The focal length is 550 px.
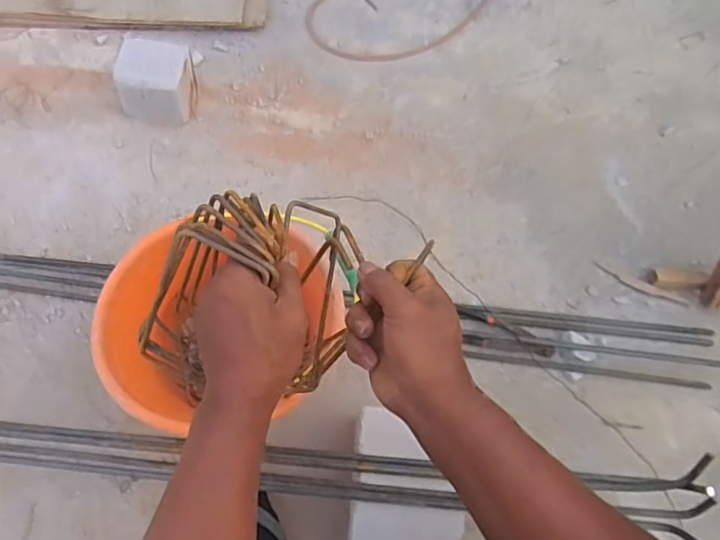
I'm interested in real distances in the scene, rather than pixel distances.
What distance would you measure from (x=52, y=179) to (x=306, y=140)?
20.33 inches

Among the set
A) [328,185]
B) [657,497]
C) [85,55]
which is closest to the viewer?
[657,497]

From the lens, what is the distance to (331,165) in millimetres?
1106

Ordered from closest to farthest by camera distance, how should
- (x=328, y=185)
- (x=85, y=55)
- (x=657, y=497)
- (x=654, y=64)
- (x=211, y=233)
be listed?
1. (x=211, y=233)
2. (x=657, y=497)
3. (x=328, y=185)
4. (x=85, y=55)
5. (x=654, y=64)

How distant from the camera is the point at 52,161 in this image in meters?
1.062

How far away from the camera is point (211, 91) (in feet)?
3.898

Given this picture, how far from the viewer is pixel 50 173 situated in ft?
3.443

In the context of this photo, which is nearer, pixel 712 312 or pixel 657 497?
pixel 657 497

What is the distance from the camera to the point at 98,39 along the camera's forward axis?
1.231 meters

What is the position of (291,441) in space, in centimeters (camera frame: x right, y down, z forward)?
(-10.8, 25.9, 84.7)

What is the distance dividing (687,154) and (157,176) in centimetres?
109.4

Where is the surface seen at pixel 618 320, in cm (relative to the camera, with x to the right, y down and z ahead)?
(44.9, 8.7, 102.7)

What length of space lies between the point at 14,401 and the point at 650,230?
116.6 cm

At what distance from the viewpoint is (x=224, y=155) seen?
1.108 meters

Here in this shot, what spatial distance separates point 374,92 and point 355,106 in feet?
0.215

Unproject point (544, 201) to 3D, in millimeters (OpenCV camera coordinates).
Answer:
(356, -136, 1118)

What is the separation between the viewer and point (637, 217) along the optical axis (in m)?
1.108

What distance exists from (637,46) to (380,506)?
1225 millimetres

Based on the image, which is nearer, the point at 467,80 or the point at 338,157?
the point at 338,157

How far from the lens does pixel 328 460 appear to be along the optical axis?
2.512 ft

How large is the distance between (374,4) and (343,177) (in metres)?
0.552

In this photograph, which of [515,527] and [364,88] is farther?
[364,88]

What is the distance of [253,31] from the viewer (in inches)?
50.26
